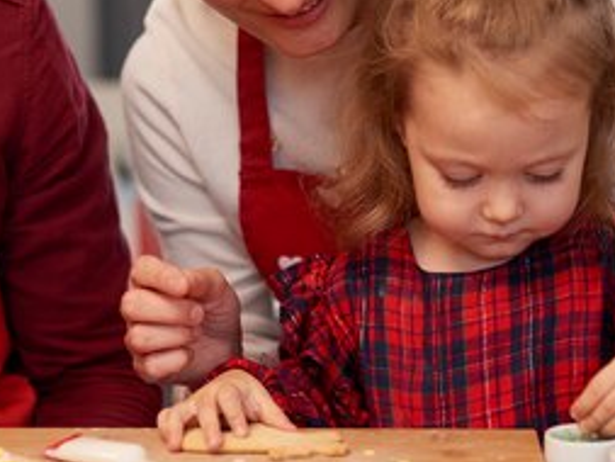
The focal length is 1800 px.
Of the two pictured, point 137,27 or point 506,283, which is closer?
point 506,283

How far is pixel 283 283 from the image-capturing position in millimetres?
1769

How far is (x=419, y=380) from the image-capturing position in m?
1.68

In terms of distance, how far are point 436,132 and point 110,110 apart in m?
1.52

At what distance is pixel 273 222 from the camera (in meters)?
1.86

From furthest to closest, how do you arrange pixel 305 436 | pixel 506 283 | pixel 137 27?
pixel 137 27, pixel 506 283, pixel 305 436

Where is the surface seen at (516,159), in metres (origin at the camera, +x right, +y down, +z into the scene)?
(0.18, -0.06, 1.57)

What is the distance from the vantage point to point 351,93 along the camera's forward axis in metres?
1.78

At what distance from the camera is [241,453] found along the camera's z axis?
4.67 feet

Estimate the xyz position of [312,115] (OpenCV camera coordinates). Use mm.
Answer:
(5, -121, 1874)

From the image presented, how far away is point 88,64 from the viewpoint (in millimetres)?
5240

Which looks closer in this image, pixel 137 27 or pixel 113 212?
pixel 113 212

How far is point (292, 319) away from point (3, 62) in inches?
15.4

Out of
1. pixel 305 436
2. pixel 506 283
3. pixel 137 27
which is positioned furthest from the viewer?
pixel 137 27

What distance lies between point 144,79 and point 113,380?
325 millimetres

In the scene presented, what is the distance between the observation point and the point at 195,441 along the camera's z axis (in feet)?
4.72

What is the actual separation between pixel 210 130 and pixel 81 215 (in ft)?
0.54

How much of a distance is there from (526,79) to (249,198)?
0.40 m

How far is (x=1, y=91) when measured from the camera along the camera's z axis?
1.78m

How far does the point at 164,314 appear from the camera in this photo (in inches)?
63.7

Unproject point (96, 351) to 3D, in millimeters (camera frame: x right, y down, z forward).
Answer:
(-218, 124, 1854)

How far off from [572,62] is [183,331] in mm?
425
